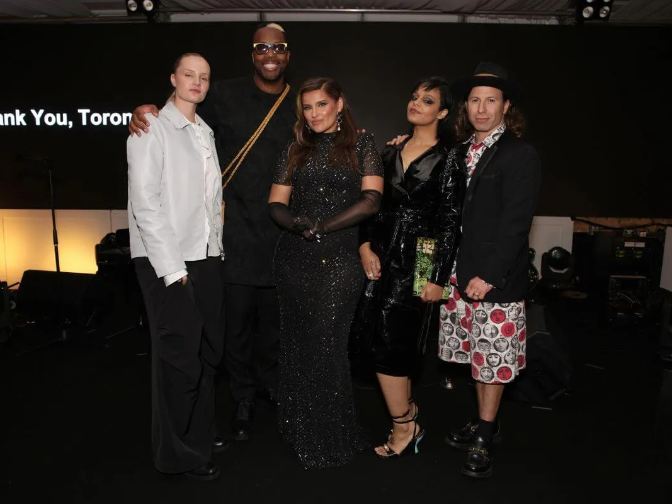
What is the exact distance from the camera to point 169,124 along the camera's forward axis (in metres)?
2.22

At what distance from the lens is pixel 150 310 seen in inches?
89.9

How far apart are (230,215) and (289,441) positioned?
117 cm

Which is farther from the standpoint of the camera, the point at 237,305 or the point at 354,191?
the point at 237,305

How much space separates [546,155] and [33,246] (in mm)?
5855

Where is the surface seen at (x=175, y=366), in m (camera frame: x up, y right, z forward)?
(-0.48, -0.68, 2.29)

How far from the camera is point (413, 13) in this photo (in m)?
5.87

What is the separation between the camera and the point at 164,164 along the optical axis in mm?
2184

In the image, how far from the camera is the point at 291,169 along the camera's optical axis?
2.40 m

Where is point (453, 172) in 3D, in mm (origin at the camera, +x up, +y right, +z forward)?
(339, 502, 2371)

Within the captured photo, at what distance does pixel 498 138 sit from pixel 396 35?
3825 millimetres

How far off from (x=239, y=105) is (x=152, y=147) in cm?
77

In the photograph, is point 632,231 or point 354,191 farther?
point 632,231

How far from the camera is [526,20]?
19.7 ft

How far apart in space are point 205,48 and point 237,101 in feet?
11.2

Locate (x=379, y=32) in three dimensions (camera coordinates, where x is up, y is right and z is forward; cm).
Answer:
(232, 46, 581)

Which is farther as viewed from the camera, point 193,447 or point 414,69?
point 414,69

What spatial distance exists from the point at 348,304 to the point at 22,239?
17.1 feet

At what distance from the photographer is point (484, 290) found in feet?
7.84

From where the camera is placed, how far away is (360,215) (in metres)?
2.31

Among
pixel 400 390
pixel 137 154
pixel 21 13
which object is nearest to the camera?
pixel 137 154

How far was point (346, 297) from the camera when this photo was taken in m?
2.46

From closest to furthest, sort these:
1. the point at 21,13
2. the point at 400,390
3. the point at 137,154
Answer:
the point at 137,154 < the point at 400,390 < the point at 21,13
